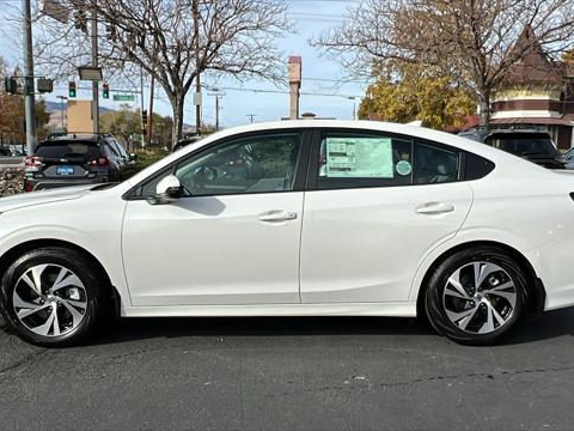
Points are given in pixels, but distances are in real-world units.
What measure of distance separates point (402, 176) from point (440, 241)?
526 mm

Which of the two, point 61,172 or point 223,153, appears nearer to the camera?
point 223,153

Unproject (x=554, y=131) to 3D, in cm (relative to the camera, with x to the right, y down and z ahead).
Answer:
(2108, -665, 5112)

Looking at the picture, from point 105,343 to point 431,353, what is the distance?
7.63 feet

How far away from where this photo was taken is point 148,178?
4.53 meters

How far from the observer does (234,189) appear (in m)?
4.56

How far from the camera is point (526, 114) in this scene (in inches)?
1995

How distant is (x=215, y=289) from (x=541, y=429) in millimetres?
2216

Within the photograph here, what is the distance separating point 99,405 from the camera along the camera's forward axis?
12.1ft

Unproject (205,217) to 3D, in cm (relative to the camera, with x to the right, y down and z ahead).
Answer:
(-56, 1, 442)

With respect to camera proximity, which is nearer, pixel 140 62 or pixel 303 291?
pixel 303 291

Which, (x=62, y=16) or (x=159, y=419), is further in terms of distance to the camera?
(x=62, y=16)

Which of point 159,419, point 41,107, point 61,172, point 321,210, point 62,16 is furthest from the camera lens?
point 41,107

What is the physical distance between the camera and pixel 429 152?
465 cm

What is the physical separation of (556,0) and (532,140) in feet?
22.7

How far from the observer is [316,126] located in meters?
4.69

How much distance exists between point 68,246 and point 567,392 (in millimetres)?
3379

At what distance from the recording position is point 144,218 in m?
4.43

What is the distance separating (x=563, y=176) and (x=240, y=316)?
2602 mm

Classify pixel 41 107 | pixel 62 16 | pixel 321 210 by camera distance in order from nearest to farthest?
1. pixel 321 210
2. pixel 62 16
3. pixel 41 107

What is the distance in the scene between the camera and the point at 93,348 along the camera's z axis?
4559 mm

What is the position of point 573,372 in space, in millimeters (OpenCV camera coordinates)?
(1862, 1022, 4214)

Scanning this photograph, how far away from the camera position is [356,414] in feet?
11.8
